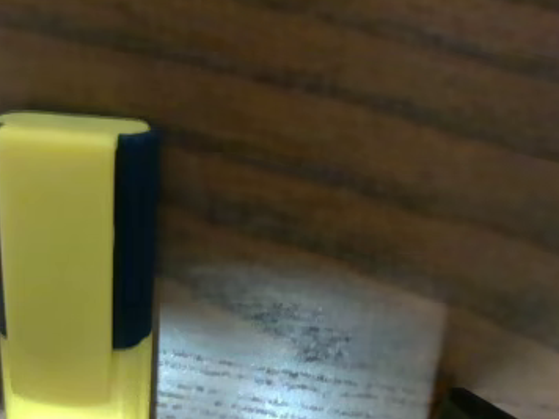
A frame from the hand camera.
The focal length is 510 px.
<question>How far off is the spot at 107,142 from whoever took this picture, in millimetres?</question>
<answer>The spot at 107,142 sits about 65 mm away.</answer>
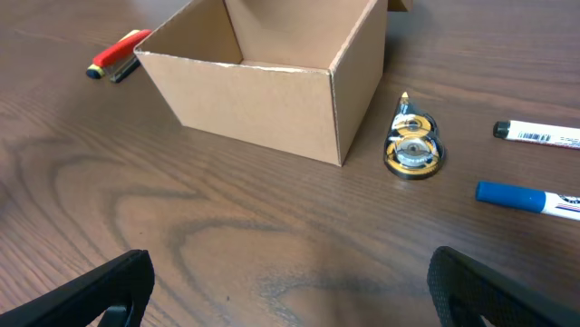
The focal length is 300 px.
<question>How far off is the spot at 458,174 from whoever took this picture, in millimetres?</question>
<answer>The spot at 458,174 sits about 234 mm away.</answer>
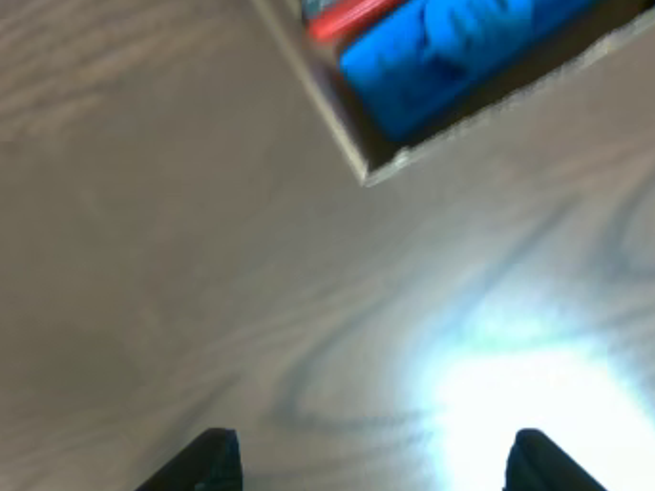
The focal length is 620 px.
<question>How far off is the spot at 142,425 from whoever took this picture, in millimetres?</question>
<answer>The spot at 142,425 sits about 393 mm away.</answer>
